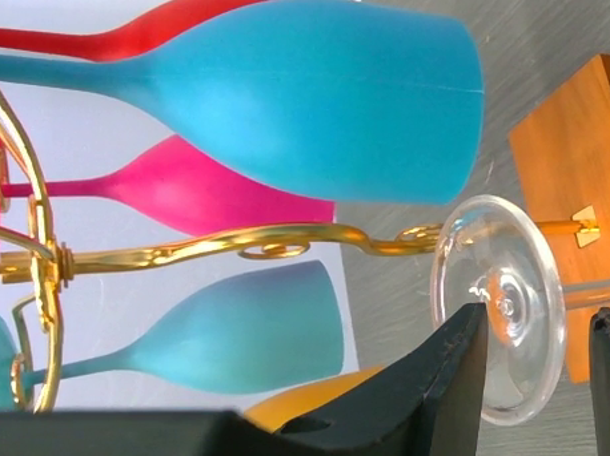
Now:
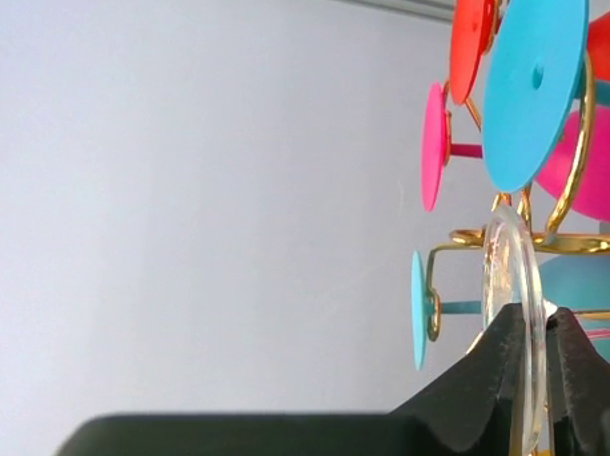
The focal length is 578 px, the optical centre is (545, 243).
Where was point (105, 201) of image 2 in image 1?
out of view
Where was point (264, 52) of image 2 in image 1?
out of view
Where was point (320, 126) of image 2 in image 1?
out of view
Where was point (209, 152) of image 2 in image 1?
out of view
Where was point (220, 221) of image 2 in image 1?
out of view
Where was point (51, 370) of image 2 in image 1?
out of view
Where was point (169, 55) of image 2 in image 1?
out of view
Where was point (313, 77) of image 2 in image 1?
out of view
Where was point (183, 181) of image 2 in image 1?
out of view
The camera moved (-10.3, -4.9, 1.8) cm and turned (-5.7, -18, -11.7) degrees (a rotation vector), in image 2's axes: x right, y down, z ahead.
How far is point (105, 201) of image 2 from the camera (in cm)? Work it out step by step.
In image 1: out of view, so can't triangulate
Depth ≈ 73.7 cm
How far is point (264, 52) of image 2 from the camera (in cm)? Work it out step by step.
In image 1: out of view, so can't triangulate
Depth ≈ 82.1 cm
